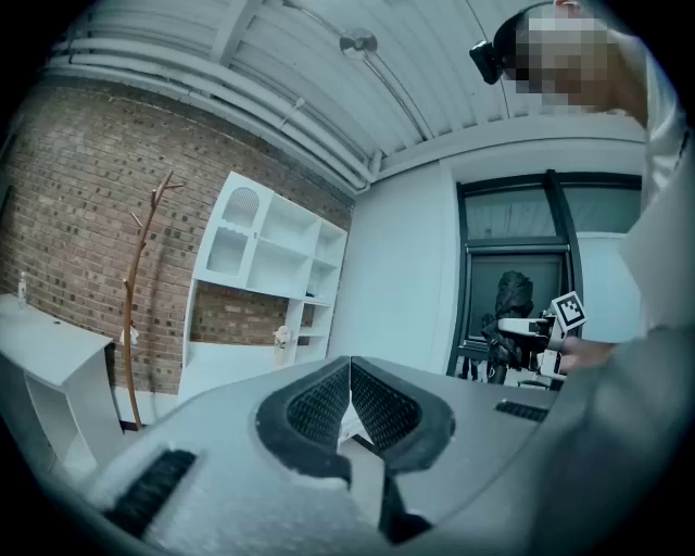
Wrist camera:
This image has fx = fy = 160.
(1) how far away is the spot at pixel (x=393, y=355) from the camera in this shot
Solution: about 46.1 inches
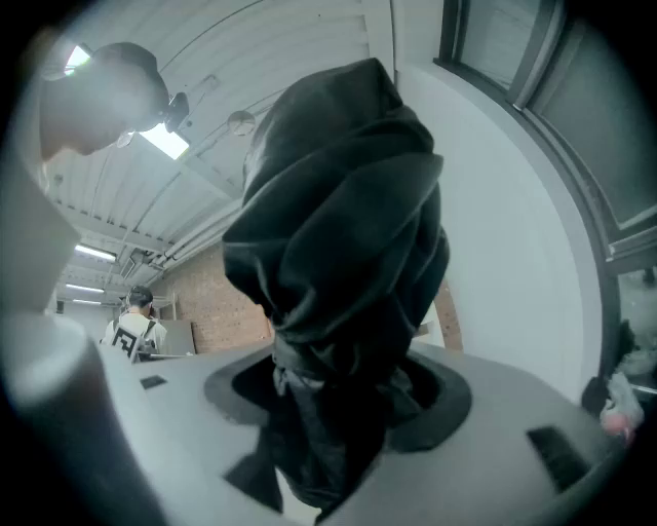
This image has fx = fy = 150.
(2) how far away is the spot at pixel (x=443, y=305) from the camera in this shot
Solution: about 48.2 inches
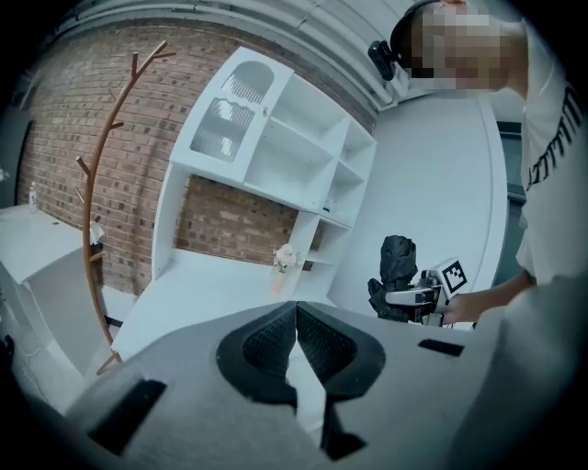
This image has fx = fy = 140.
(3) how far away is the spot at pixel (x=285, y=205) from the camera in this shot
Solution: about 36.9 inches
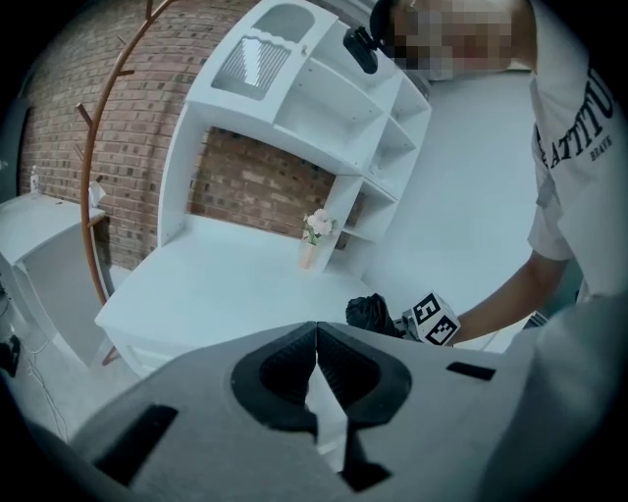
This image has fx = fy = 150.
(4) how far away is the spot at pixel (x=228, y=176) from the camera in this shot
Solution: about 25.0 inches
